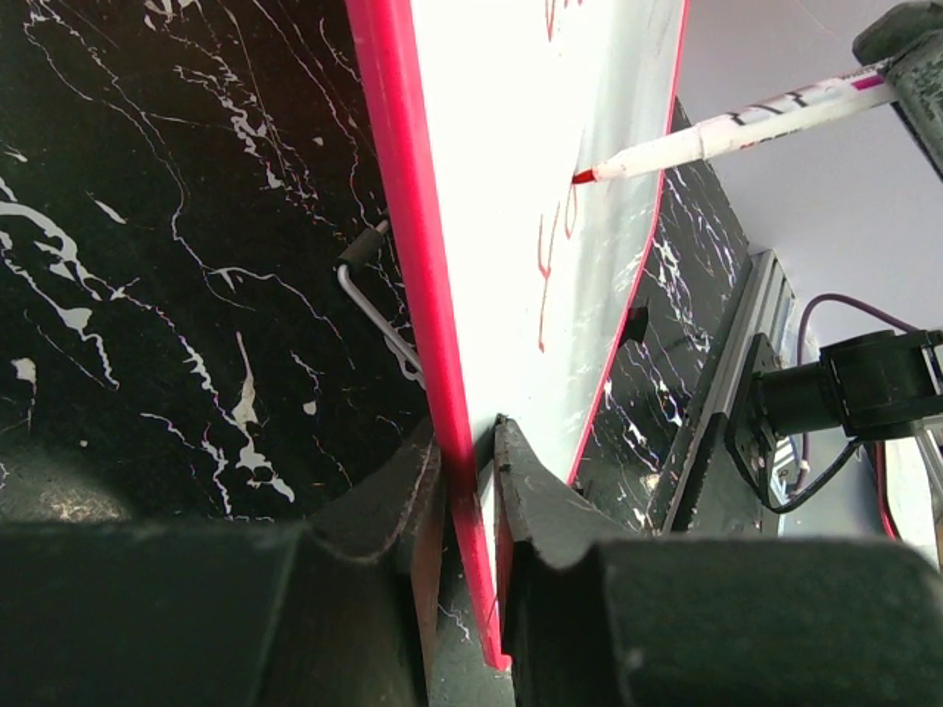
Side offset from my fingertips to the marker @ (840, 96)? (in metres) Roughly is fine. 0.09 m to the right, more or less.
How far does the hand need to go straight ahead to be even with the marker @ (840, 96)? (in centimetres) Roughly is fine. I'd say 6 cm.
